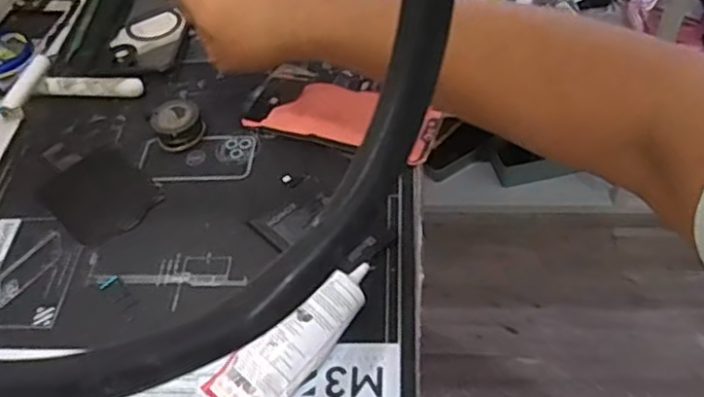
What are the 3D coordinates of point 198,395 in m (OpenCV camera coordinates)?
(-0.091, 0.117, 0.399)

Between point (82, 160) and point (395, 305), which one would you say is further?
point (82, 160)

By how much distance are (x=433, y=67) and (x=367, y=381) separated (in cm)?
23.1

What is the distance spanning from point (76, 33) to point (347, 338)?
0.440 m

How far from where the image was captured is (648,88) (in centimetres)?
33.4

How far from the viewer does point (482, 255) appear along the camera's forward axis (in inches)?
56.65

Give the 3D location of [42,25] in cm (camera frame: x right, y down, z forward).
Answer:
(-32.7, -18.2, 71.1)

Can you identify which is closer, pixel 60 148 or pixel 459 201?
pixel 60 148

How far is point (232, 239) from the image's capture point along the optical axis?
1.567ft

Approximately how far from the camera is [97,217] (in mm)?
505

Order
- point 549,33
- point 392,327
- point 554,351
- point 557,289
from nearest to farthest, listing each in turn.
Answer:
point 549,33 < point 392,327 < point 554,351 < point 557,289

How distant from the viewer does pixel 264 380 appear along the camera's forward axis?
1.270 ft

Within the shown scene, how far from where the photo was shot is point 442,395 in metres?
1.218

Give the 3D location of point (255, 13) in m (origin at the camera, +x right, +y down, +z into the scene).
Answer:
(-0.068, -0.130, 0.473)

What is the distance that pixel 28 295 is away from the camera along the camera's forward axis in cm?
46.6

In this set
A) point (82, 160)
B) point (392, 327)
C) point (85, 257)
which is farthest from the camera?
point (82, 160)

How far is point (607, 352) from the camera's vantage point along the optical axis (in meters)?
1.215

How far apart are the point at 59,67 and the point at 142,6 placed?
11.6 cm

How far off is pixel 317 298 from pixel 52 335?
18.1cm

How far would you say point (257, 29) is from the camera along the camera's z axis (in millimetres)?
477

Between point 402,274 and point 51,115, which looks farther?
point 51,115

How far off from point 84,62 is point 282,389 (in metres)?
0.393

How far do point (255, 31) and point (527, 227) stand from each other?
1.036m
